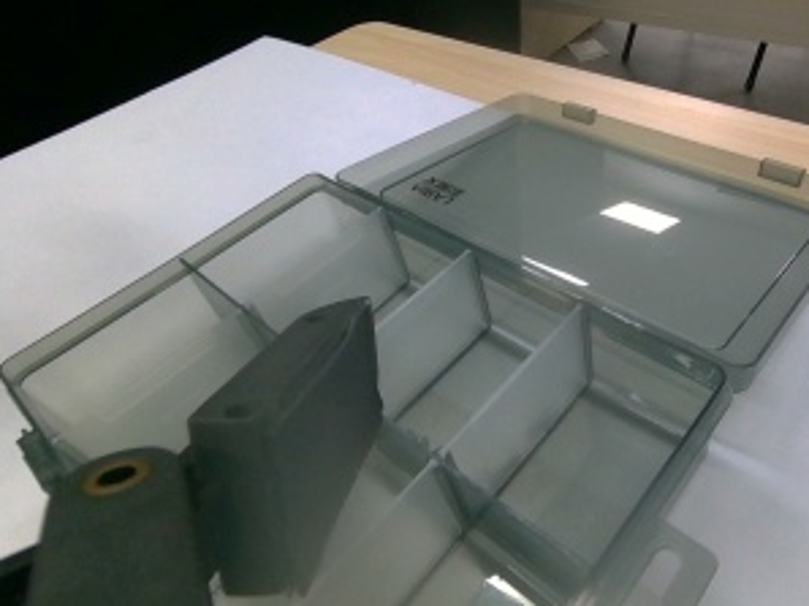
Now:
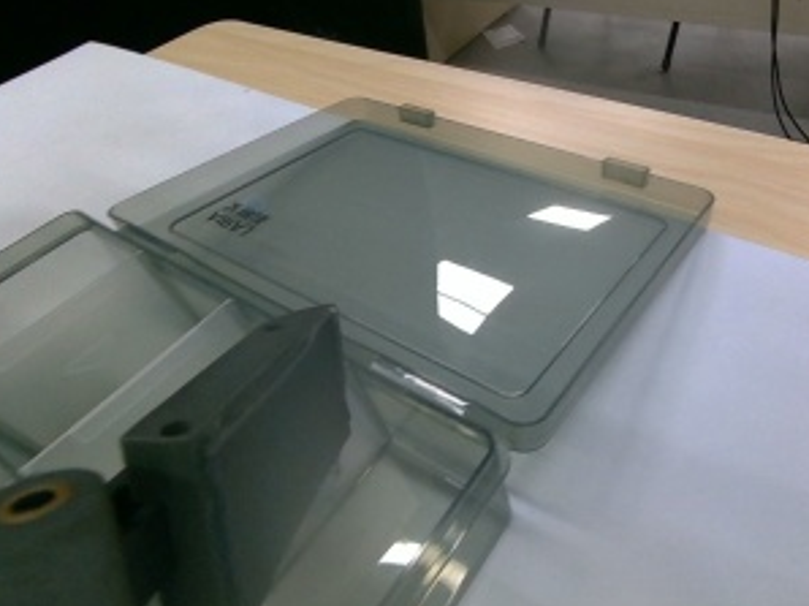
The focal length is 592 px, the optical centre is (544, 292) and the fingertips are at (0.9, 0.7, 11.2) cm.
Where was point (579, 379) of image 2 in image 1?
[772, 339]
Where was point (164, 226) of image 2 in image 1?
[377, 192]
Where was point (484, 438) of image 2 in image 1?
[715, 374]
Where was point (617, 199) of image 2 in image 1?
[774, 196]
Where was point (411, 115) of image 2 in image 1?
[573, 111]
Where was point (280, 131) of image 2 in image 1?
[457, 120]
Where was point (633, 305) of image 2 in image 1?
[805, 286]
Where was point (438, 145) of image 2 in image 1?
[598, 139]
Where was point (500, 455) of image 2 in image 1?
[725, 391]
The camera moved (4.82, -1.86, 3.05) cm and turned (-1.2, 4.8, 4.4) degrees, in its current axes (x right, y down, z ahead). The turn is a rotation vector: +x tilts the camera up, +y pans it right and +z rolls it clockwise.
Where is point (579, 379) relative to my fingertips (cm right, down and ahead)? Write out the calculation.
Match in image 1: (772, 339)
Lens distortion: small
Without the rotation = (772, 339) rotated by (1.2, -4.8, -4.4) degrees = (719, 310)
Parallax in x = 719 - 579 = 140 px
Pixels from centre = 719 - 544 = 175 px
Depth = (focal length * move right - pixels from centre * move ahead) / parallax = (592 * 4.82 - 175 * 3.05) / 140 = (2853.44 - 533.75) / 140 = 2319.69 / 140 = 16.6 cm
Right of the camera = (x - centre x) * depth / focal length = (579 - 544) * 16.6 / 592 = 1.0 cm
Down from the camera = (y - centre y) * depth / focal length = (379 - 292) * 16.6 / 592 = 2.4 cm
Offset = (right, down, depth) - fingertips = (1.0, 2.4, 16.6) - (0.9, 0.7, 11.2) = (0.1, 1.7, 5.4) cm
Between the fingers? no
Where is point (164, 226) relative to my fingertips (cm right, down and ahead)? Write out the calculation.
Match in image 1: (377, 192)
Lens distortion: small
Without the rotation = (377, 192) rotated by (1.2, -4.8, -4.4) degrees = (313, 192)
Parallax in x = 313 - 164 = 149 px
Pixels from centre = 313 - 544 = -231 px
Depth = (focal length * move right - pixels from centre * move ahead) / parallax = (592 * 4.82 - (-231) * 3.05) / 149 = (2853.44 - (-704.55)) / 149 = 3557.99 / 149 = 23.9 cm
Right of the camera ≈ -15.5 cm
Down from the camera ≈ -2.7 cm
Offset = (right, down, depth) - fingertips = (-15.5, -2.7, 23.9) - (0.9, 0.7, 11.2) = (-16.4, -3.4, 12.7) cm
Between the fingers? no
